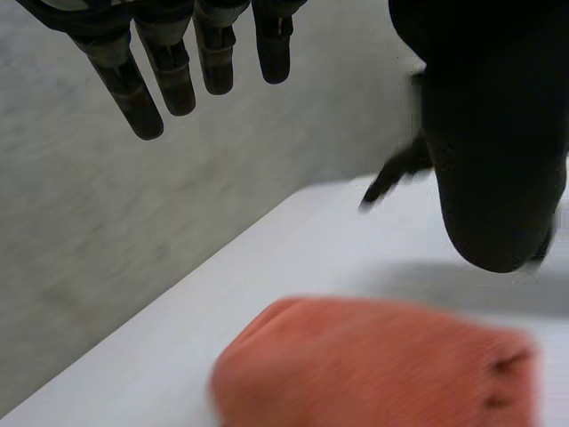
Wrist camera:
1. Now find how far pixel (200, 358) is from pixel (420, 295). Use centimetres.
27.6 cm
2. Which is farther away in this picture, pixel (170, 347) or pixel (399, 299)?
pixel (170, 347)
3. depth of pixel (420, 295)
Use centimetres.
39.1 cm
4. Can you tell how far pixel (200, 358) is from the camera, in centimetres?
43.2 cm
